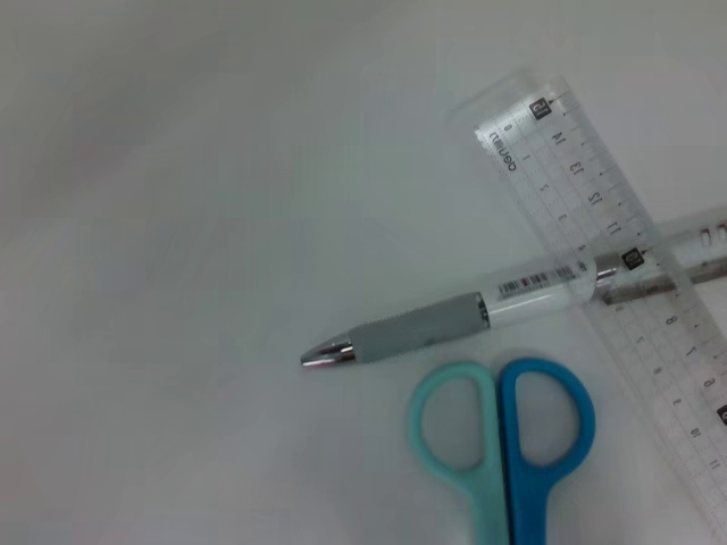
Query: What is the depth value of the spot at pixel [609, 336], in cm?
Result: 20.0 cm.
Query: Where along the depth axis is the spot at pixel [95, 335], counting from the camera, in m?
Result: 0.210 m.
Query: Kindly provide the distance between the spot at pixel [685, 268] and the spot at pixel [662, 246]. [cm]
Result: 0.9 cm.
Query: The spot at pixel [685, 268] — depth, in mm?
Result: 196 mm.
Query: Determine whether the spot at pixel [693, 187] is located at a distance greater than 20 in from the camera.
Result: No.
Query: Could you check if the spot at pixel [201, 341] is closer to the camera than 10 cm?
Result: No.
